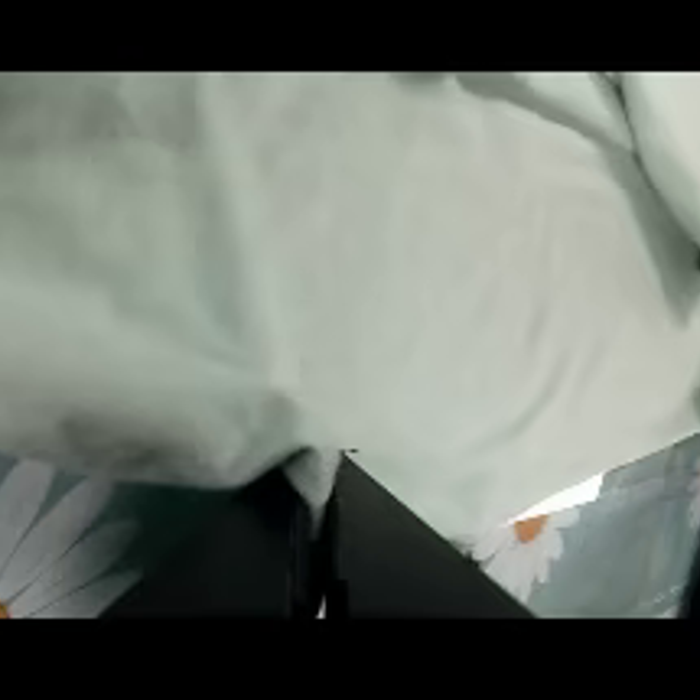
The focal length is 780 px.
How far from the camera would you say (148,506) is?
0.769ft

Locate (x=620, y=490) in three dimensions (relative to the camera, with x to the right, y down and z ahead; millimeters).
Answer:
(172, 89, 502)

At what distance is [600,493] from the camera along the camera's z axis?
48.3 centimetres

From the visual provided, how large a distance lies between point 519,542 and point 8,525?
0.941ft

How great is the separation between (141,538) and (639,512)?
0.39 meters

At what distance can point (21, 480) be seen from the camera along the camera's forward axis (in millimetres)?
202

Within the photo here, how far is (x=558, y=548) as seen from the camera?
457 millimetres

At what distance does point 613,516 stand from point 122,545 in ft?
1.20

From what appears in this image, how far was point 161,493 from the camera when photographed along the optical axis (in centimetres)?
23.6

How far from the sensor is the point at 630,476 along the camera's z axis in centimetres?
50.8

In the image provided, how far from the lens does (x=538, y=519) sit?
1.412 feet

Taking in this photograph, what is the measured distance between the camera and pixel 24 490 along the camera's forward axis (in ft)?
0.67

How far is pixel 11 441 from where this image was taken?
0.20 meters

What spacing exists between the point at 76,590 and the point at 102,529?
1.9cm

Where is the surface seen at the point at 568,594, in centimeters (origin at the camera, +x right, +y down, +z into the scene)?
(13.3, 14.9, 47.8)

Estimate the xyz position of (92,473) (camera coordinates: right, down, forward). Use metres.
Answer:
(-0.072, 0.035, 0.216)

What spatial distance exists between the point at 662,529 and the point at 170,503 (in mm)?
444
